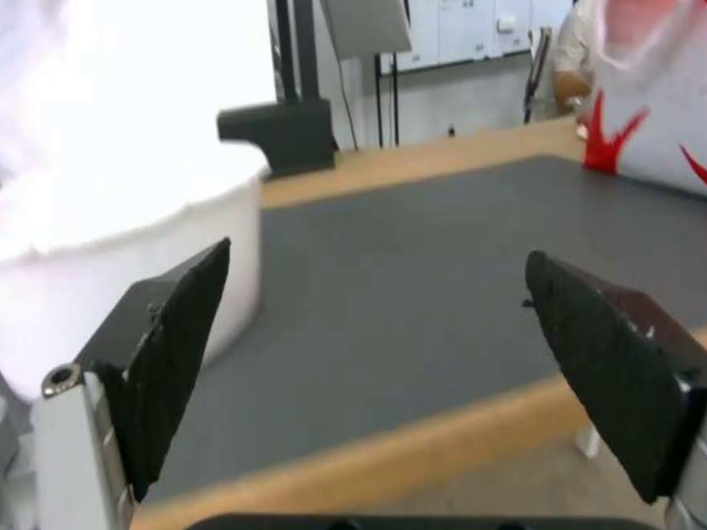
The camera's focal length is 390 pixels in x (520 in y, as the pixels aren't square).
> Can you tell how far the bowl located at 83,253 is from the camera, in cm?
21.3
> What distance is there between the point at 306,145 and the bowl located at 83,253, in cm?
52.3
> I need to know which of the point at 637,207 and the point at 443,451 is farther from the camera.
point at 637,207
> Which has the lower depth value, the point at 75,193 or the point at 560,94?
point at 75,193
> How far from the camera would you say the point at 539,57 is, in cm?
224.1
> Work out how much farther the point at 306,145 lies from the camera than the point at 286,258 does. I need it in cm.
28.8
